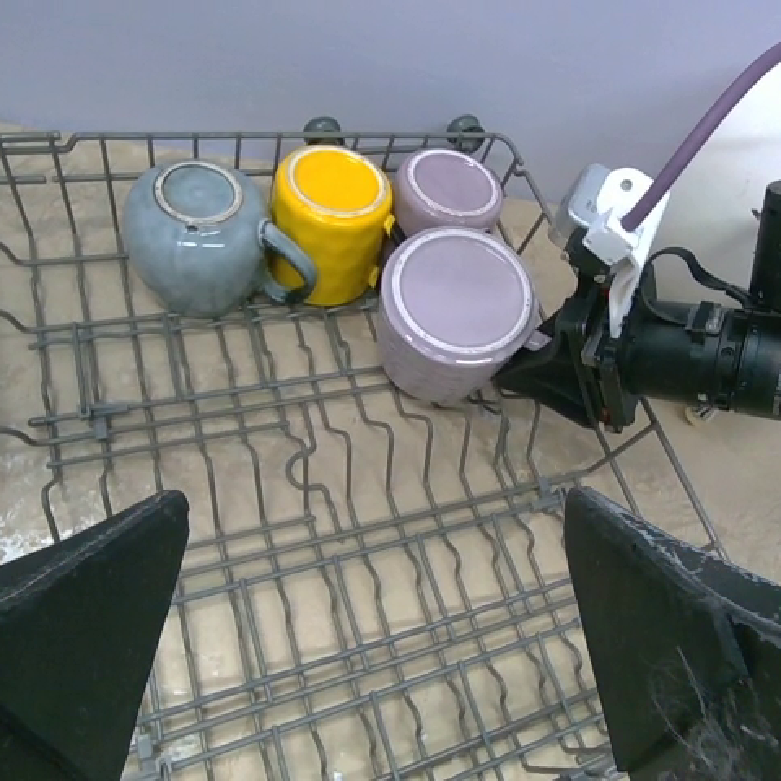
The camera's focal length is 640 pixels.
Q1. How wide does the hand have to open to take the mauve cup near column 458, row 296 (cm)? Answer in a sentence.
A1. A grasp on the mauve cup near column 458, row 296 requires a jaw opening of about 10.0 centimetres.

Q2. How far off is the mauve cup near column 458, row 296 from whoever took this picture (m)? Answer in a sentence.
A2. The depth of the mauve cup near column 458, row 296 is 0.411 metres.

